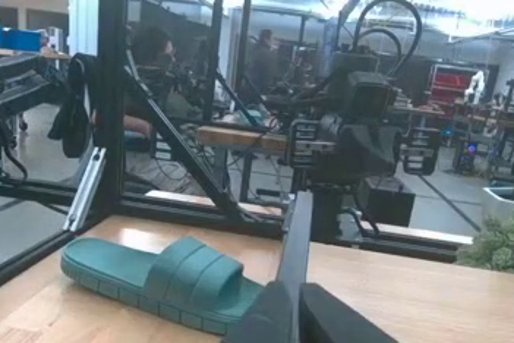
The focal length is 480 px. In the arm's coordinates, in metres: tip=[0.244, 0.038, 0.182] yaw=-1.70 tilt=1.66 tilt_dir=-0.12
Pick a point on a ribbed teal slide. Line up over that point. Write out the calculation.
Ribbed teal slide: at (186, 285)
Spot straight below the gripper: below the picture
Offset right in the picture ≈ -0.060 m
Offset up in the picture ≈ 0.343 m
Picture right, in the arm's axes = (cos(yaw), sin(yaw)) = (cos(-1.70), sin(-1.70)) = (-0.129, -0.992)
Picture up, in the arm's axes = (-sin(yaw), cos(yaw)) = (0.992, -0.129)
Move = offset right × picture right + offset up × picture up = -0.060 × (-0.129, -0.992) + 0.343 × (0.992, -0.129) = (0.348, 0.015) m
New position = tip + move = (0.244, 0.038) + (0.348, 0.015) = (0.592, 0.053) m
Length of the move = √(0.348² + 0.015²) = 0.348 m
Lined up before moving (within 0.02 m)? 0.348 ≥ 0.02, so no
